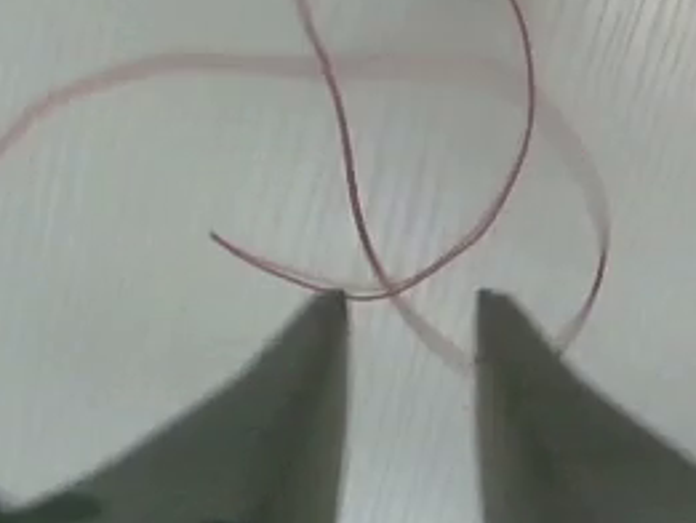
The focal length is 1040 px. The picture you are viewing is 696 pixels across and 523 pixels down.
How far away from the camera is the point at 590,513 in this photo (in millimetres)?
73

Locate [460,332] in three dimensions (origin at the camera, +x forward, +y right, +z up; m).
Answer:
(0.284, 0.031, -0.019)

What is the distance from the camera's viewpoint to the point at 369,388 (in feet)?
0.964

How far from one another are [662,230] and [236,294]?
0.116 meters

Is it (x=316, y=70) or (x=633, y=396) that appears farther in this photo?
(x=633, y=396)

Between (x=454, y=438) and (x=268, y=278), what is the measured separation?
2.75 inches

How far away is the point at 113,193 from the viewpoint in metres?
0.282

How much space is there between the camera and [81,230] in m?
0.288

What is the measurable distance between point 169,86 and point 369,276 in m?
0.072

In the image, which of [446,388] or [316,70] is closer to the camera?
[316,70]

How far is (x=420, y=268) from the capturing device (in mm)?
279

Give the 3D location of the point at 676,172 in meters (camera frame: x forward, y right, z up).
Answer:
(0.260, 0.084, 0.023)

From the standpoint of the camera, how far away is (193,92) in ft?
0.884

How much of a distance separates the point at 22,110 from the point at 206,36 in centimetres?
5.5

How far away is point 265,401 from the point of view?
0.102 meters

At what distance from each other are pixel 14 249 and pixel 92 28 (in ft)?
0.221

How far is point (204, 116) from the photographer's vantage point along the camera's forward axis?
271mm

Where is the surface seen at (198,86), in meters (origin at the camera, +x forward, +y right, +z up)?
(0.269, -0.038, 0.045)

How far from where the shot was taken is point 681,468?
8.3 cm
